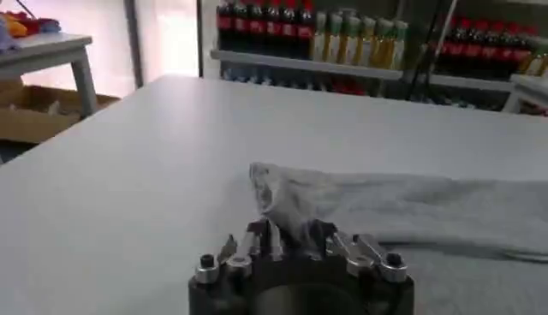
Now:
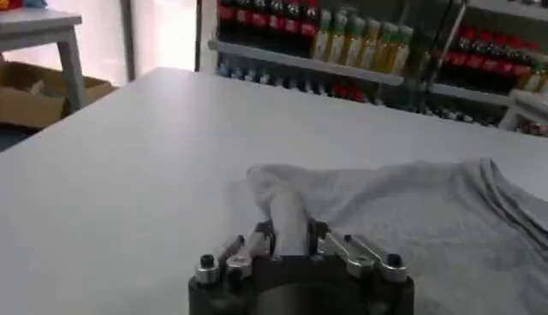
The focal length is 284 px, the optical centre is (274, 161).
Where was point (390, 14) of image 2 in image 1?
[385, 11]
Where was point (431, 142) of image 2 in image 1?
[421, 127]
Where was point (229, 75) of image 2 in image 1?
[232, 81]
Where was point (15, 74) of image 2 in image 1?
[33, 97]
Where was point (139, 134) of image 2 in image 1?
[148, 134]
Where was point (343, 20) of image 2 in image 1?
[339, 20]
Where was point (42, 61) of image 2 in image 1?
[58, 83]
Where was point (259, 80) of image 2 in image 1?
[260, 83]
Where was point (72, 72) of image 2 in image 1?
[85, 90]
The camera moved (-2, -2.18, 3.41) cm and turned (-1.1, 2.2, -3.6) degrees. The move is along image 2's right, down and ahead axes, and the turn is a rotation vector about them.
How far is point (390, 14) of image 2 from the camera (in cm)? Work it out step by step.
Same point in image 1: (385, 11)
Lens distortion: small
With the camera's turn undone = (385, 11) rotated by (1.1, -2.2, 3.6) degrees = (383, 13)
Shift in x = 383 − 390 = -7 px, too small to triangulate
Estimated depth ≈ 145.4 cm
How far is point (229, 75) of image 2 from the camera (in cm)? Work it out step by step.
Same point in image 1: (232, 81)
Lens distortion: small
With the camera's turn undone = (232, 81) rotated by (1.1, -2.2, 3.6) degrees = (226, 72)
Shift in x = 226 − 229 = -3 px, too small to triangulate
Estimated depth ≈ 139.3 cm
